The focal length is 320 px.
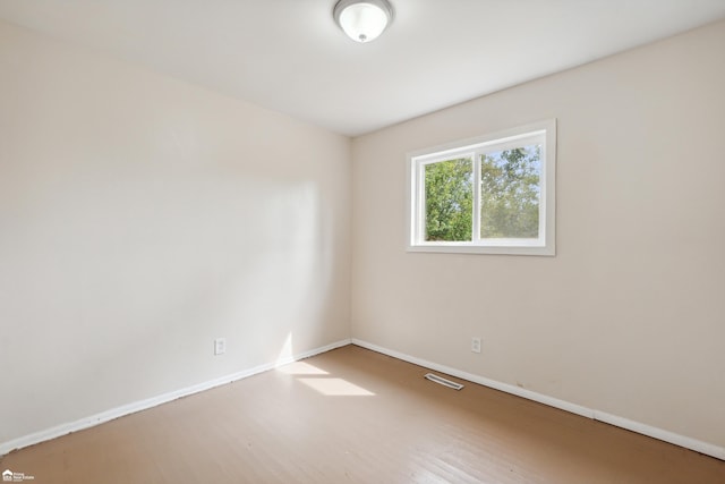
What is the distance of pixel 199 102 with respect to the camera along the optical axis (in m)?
2.56

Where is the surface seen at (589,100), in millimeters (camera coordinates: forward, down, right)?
(2205, -969, 1555)

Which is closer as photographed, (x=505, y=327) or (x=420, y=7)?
(x=420, y=7)

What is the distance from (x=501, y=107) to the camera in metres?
2.62

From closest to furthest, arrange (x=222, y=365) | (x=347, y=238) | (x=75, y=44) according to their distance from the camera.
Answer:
(x=75, y=44), (x=222, y=365), (x=347, y=238)

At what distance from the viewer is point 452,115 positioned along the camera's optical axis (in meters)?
2.93

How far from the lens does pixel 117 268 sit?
2.19 m

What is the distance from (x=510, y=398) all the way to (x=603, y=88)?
90.8 inches

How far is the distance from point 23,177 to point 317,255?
88.8 inches

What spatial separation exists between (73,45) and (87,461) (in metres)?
2.46

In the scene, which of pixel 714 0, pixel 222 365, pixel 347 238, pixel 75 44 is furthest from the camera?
pixel 347 238

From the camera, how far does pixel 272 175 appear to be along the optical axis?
3049 millimetres

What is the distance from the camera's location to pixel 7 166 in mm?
1820

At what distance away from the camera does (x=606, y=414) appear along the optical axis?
214 cm

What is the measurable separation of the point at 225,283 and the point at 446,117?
2.46 m

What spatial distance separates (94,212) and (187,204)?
0.57 metres

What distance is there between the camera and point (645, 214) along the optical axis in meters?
2.02

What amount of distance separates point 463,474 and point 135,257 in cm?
246

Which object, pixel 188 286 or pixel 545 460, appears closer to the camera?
pixel 545 460

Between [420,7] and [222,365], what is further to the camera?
[222,365]

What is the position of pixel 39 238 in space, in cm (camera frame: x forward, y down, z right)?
(192, -2, -192)

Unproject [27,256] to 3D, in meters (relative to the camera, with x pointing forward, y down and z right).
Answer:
(1.89, 0.09, -1.96)

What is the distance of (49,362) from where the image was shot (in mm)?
1955
